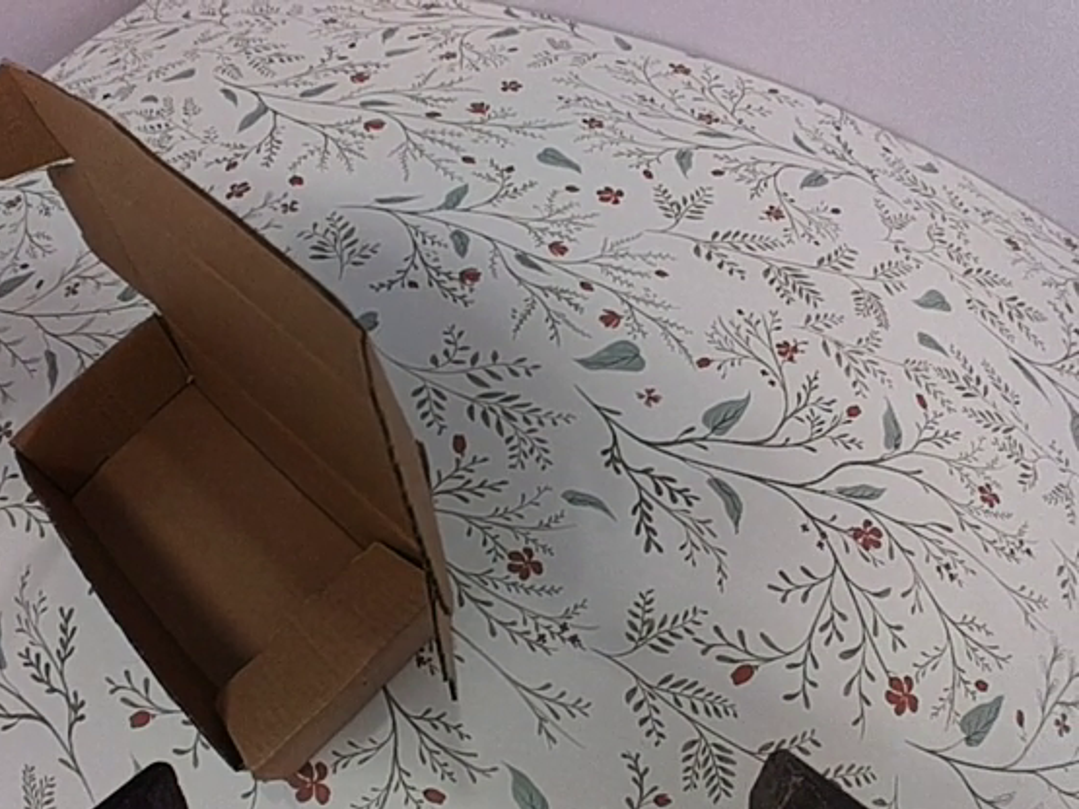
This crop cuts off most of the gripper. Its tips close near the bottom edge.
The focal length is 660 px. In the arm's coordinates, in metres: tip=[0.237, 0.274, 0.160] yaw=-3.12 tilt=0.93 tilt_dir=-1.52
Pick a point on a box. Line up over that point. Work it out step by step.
Box: at (230, 471)
Going straight down, the gripper lands at: (483, 797)
Gap right in the picture ≈ -0.111 m
Gap up in the picture ≈ 0.138 m
Picture right, in the arm's axes = (cos(yaw), sin(yaw)) = (cos(-3.12), sin(-3.12)) = (-1.000, -0.022)
Picture up, in the arm's axes = (-sin(yaw), cos(yaw)) = (0.022, -1.000)
Move = gap right · picture right + gap up · picture up = -0.111 · (-1.000, -0.022) + 0.138 · (0.022, -1.000) = (0.114, -0.136) m
Target = tip + move = (0.237, 0.274) + (0.114, -0.136) = (0.351, 0.138) m
Distance to move = √(0.114² + (-0.136)²) = 0.177 m
Lined up before the move (within 0.02 m)? 0.177 ≥ 0.02, so no
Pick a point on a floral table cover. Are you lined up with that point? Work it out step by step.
Floral table cover: at (731, 358)
Going straight down, the gripper lands at: (483, 797)
Gap right in the picture ≈ 0.132 m
Gap up in the picture ≈ 0.196 m
Picture right, in the arm's axes = (cos(yaw), sin(yaw)) = (cos(-3.12), sin(-3.12)) = (-1.000, -0.022)
Picture up, in the arm's axes = (-sin(yaw), cos(yaw)) = (0.022, -1.000)
Move = gap right · picture right + gap up · picture up = 0.132 · (-1.000, -0.022) + 0.196 · (0.022, -1.000) = (-0.128, -0.199) m
Target = tip + move = (0.237, 0.274) + (-0.128, -0.199) = (0.109, 0.075) m
Distance to move = √((-0.128)² + (-0.199)²) = 0.237 m
Lined up (within 0.02 m)? 0.237 ≥ 0.02, so no
